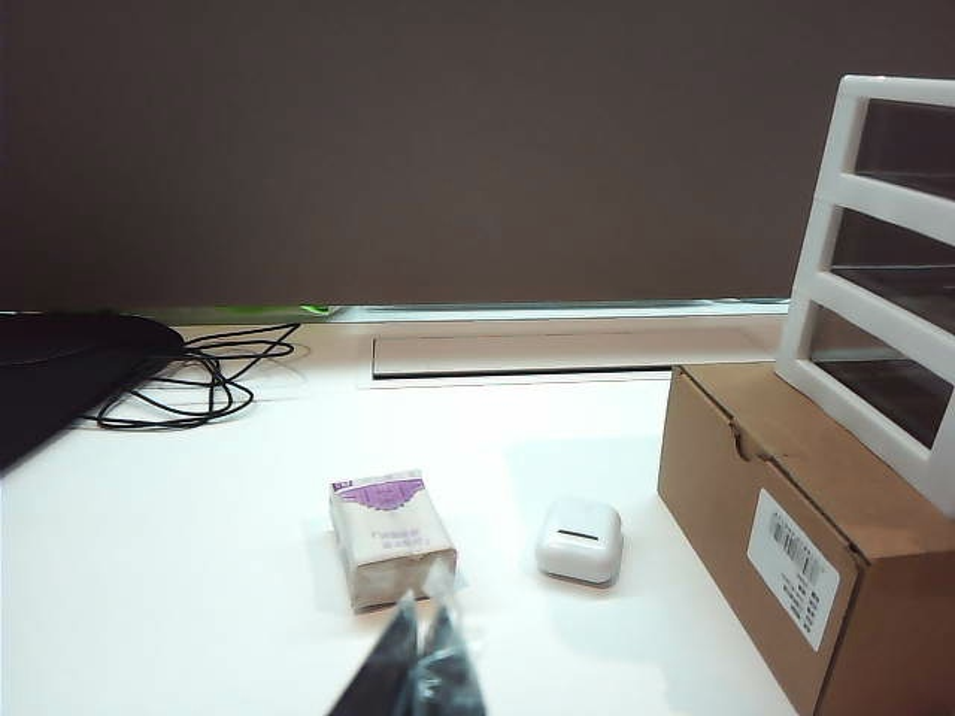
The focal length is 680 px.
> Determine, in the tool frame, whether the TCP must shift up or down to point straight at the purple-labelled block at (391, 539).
Down.
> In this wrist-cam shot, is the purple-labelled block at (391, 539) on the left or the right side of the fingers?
Left.
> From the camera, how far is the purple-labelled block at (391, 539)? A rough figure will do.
34 centimetres.
